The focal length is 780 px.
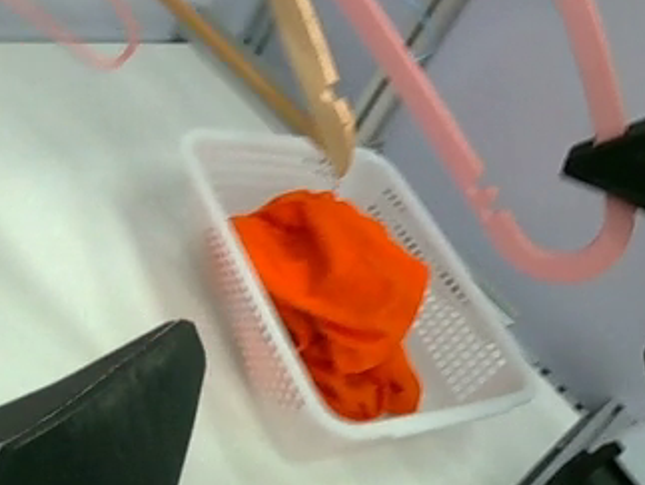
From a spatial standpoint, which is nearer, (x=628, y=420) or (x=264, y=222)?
(x=264, y=222)

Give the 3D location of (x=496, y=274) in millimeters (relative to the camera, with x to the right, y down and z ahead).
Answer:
(229, 42, 1006)

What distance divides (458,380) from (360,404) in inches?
5.35

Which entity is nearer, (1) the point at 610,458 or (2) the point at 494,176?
(1) the point at 610,458

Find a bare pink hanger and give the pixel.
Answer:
(392, 40)

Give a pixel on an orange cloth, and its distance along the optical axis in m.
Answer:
(332,286), 0.703 m

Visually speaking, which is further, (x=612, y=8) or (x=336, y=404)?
(x=612, y=8)

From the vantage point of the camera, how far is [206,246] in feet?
2.44

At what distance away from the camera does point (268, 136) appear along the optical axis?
2.632 feet

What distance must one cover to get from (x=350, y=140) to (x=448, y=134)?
100 mm

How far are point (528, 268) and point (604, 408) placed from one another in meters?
0.60

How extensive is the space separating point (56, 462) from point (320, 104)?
39.5 centimetres

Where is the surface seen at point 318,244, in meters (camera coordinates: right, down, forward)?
(-0.002, 0.002, 0.724)

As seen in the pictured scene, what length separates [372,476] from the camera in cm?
68.8

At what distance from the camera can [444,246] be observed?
82.1cm

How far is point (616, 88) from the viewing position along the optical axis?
0.36 meters

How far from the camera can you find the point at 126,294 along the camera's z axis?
0.71 metres

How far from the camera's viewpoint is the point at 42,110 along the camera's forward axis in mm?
844

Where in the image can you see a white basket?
(456, 402)

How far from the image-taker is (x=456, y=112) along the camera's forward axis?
3.198 feet
